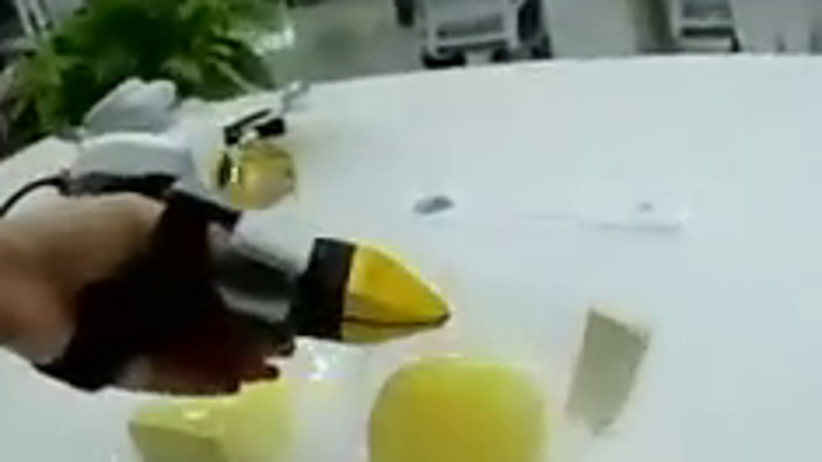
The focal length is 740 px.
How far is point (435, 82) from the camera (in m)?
1.19
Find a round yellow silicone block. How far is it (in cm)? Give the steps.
Position in the image: (456, 435)
Edge pixels: (369, 437), (543, 437)
Size in pixels = 543 - 369 = 174 px
True size ~ 7.8 cm
Distance = focal length * true size / size in pixels = 740 * 7.8 / 174 = 33.2 cm
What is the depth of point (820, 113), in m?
0.69
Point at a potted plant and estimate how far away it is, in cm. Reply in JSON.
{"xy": [183, 33], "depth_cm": 87.7}
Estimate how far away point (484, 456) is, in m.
0.32
